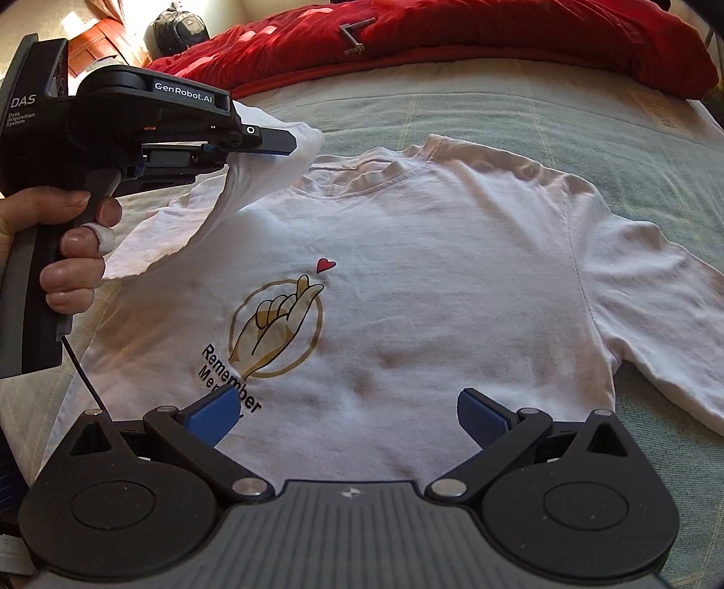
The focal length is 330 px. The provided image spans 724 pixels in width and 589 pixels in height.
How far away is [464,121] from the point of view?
0.335m

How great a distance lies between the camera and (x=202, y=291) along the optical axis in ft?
0.937

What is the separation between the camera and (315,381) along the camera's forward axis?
0.692ft

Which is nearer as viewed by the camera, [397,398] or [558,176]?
[397,398]

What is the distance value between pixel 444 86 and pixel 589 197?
299mm

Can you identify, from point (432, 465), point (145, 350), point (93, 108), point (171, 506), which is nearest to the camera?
point (171, 506)

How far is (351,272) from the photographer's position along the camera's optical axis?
24.7 centimetres

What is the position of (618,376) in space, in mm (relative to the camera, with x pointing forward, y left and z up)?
(155, -163, -40)

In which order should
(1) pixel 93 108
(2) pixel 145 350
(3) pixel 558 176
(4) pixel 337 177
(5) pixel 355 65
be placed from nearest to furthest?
(1) pixel 93 108
(3) pixel 558 176
(2) pixel 145 350
(4) pixel 337 177
(5) pixel 355 65

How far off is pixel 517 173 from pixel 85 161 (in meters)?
0.318

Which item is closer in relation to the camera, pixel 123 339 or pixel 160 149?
pixel 160 149

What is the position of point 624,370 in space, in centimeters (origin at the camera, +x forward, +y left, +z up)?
(15.5, -17.0, -3.7)

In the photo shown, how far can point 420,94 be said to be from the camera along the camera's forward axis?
0.397 meters

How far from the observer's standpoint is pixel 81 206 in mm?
118

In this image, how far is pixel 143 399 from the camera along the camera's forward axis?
241 mm

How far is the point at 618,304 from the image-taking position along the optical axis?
6.81 inches

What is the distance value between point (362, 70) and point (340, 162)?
0.345m

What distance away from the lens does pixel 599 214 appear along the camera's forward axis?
0.702ft

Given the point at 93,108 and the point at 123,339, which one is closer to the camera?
the point at 93,108

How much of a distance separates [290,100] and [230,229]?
1.178 ft

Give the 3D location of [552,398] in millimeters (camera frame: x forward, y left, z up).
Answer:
(161, -114, -49)

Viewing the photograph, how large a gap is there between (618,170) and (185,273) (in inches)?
17.93

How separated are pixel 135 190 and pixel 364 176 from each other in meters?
0.201
